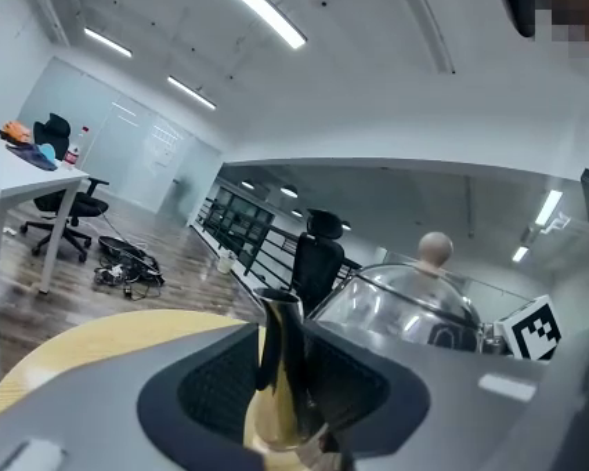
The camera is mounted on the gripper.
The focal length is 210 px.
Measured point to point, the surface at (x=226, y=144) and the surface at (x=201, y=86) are 167 cm apart.
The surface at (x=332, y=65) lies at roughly 255 cm from the camera.
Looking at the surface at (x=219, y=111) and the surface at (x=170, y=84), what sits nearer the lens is the surface at (x=170, y=84).
